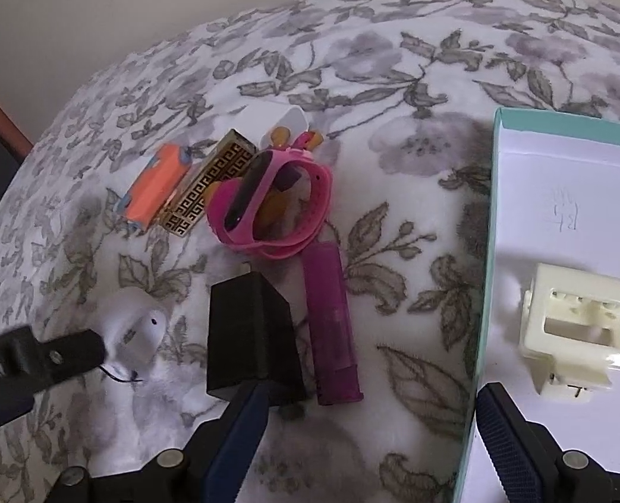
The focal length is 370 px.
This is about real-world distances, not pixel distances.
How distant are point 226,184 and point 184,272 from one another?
0.223 ft

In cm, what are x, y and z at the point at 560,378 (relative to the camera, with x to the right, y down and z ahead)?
(8.7, 4.4, 10.0)

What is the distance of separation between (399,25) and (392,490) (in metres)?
0.347

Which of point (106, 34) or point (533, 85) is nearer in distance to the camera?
point (533, 85)

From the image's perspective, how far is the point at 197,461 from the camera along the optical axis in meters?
0.074

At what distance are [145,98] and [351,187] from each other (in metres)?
0.352

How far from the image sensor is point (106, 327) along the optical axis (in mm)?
160

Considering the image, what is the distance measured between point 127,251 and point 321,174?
16.6 cm

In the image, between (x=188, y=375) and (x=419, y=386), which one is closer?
(x=419, y=386)

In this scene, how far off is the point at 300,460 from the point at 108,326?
11.3cm

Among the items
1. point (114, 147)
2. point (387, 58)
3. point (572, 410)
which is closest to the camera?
point (572, 410)

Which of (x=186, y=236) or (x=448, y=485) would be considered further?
(x=186, y=236)

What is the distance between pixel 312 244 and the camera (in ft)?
0.621

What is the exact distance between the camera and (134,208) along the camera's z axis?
0.827 feet

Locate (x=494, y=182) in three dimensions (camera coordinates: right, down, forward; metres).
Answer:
(0.080, -0.032, 0.146)

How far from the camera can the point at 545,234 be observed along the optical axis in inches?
5.96

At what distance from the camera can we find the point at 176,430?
174mm

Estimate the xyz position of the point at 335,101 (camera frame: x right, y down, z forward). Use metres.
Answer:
(0.016, -0.111, 0.255)

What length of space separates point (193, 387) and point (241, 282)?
7.3cm

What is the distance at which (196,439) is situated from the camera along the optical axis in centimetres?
8.2

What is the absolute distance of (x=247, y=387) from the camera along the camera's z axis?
0.107 metres

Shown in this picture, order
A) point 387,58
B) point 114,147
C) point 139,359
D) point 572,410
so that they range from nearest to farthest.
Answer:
point 572,410 < point 139,359 < point 387,58 < point 114,147

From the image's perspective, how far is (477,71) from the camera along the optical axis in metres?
0.226
